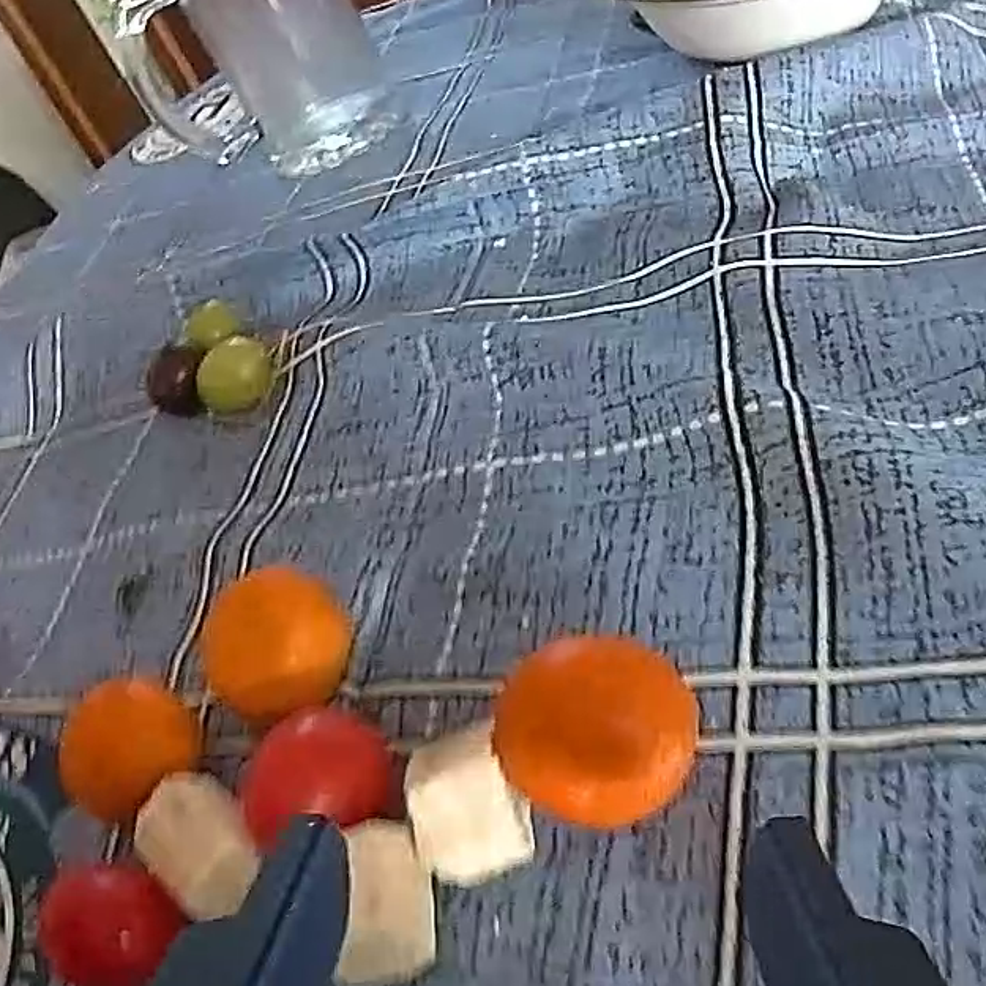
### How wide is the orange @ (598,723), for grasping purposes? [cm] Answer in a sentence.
To fit around the orange @ (598,723), the fingers should spread 3.5 cm.

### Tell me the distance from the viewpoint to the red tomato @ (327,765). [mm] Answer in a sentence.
Relative to the camera, the red tomato @ (327,765) sits at a depth of 181 mm.

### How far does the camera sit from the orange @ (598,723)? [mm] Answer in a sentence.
The camera sees the orange @ (598,723) at a depth of 162 mm.

